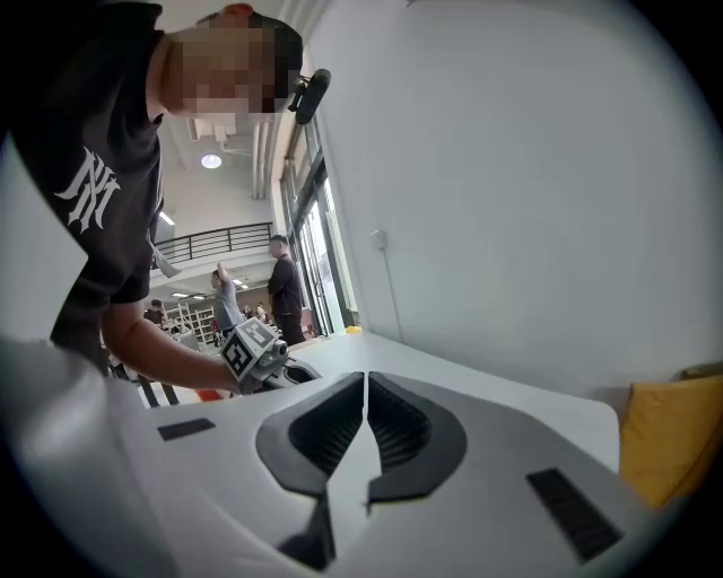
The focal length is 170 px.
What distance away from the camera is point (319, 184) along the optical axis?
2076mm

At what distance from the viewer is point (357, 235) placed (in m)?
1.049

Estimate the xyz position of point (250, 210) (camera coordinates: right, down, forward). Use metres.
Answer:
(-3.576, -2.421, 4.582)

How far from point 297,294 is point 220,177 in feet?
18.363

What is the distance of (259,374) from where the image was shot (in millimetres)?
221

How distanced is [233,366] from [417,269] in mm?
684

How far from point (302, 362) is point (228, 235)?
5876mm

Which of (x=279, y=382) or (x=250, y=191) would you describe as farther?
(x=250, y=191)

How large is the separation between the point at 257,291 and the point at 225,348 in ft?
19.327

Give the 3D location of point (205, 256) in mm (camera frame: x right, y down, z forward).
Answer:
(-4644, -880, 3926)

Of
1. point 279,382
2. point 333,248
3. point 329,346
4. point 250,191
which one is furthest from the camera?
point 250,191

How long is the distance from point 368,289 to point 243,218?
5.516m

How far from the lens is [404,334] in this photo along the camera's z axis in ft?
2.794

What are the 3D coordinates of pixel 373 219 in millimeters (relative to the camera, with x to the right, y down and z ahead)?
(56, -364, 886)

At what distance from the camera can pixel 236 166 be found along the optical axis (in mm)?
3947

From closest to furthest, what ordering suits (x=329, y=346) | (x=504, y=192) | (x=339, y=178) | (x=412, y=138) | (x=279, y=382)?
(x=279, y=382)
(x=504, y=192)
(x=412, y=138)
(x=329, y=346)
(x=339, y=178)

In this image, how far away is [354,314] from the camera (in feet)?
6.928

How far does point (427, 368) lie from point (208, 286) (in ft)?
20.918

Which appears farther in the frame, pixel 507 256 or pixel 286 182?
pixel 286 182

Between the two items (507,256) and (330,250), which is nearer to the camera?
(507,256)

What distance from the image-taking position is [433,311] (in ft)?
2.212

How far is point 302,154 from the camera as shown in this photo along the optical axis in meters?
2.933

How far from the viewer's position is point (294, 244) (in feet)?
12.786
